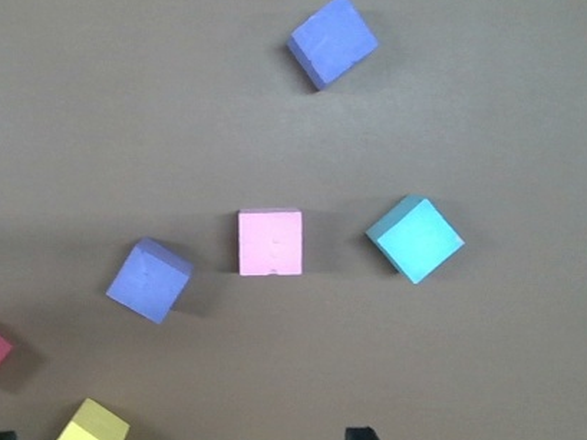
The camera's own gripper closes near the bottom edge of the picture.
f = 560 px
**At what distance from the camera does the light blue block at [415, 238] appear (cm)? Reply in plain English.**
About 52.7 centimeters.

**Say whether the light blue block at [415, 238] is left of the gripper. Yes or no?**
No.

